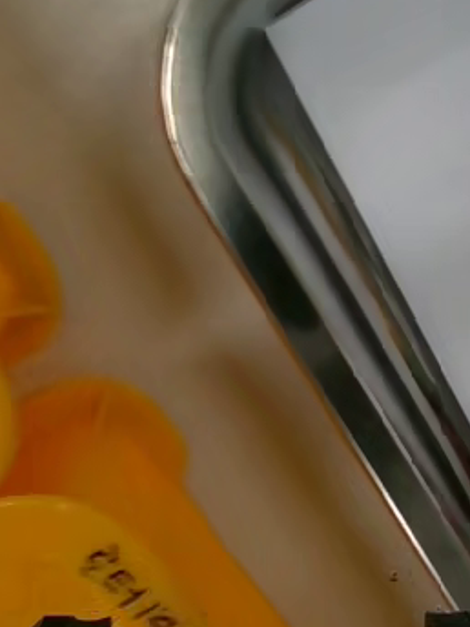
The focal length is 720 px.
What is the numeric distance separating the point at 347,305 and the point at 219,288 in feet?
0.122

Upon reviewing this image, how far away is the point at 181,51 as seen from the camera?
0.141 m

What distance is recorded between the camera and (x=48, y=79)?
0.571 feet

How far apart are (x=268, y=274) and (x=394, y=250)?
0.145 feet

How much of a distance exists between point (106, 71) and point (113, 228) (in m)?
0.039

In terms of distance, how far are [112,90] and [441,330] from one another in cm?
10.6

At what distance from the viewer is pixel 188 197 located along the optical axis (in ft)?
0.606

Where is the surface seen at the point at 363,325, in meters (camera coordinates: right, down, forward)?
(0.033, 0.003, 0.182)

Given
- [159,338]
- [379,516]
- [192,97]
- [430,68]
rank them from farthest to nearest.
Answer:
[379,516], [159,338], [430,68], [192,97]

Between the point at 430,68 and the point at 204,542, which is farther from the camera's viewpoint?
the point at 204,542

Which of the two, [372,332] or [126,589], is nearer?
[126,589]

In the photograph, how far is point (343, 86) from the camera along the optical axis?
169 millimetres

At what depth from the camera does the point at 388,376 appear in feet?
0.629

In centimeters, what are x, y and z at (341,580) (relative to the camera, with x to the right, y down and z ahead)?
(3.5, 8.7, 23.2)

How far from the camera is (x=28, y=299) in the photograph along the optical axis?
7.25 inches

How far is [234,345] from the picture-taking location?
20.0 cm

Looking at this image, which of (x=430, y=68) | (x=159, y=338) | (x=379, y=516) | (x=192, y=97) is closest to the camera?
(x=192, y=97)

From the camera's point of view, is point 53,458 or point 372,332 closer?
point 53,458

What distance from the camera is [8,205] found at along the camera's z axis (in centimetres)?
18.5

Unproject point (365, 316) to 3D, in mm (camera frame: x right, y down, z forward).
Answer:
(34, 1, 184)

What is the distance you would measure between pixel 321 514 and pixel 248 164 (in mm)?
119

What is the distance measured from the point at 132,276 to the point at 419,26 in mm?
95

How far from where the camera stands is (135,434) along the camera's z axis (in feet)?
0.651
